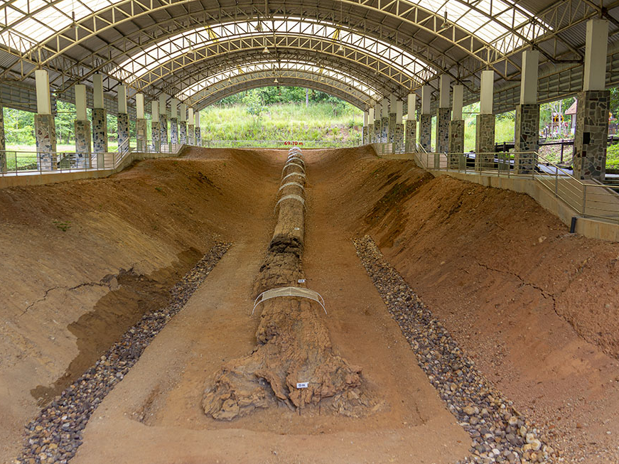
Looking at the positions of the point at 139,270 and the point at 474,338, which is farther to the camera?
the point at 139,270

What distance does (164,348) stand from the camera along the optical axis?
11.9 metres

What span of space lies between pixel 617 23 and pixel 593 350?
14.7 meters

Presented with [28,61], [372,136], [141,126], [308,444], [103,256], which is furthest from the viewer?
[372,136]

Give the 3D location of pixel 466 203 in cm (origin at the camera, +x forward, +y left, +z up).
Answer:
(1847, -572, 104)

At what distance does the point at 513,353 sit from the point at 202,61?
1627 inches

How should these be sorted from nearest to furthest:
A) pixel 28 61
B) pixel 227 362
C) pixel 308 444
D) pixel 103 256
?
pixel 308 444
pixel 227 362
pixel 103 256
pixel 28 61

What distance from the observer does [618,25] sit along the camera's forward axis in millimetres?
18183

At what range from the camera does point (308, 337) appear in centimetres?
1083

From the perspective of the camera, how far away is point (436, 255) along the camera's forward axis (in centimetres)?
1652

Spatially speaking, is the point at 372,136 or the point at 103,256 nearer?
the point at 103,256

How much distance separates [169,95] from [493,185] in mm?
40666

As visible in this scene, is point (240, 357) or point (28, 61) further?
point (28, 61)

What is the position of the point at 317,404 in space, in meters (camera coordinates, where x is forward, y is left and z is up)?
(9.31, -0.14, -3.21)

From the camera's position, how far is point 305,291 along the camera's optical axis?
13.8m

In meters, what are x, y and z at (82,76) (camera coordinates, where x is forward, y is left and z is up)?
(33.47, 15.42, 10.55)

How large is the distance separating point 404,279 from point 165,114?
40475 mm

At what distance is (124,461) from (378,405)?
4543mm

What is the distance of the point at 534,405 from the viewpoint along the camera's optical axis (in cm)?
876

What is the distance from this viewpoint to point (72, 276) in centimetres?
1328

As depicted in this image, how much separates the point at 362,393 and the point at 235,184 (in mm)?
23677

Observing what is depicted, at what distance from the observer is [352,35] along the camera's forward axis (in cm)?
3833

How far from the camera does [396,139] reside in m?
46.9
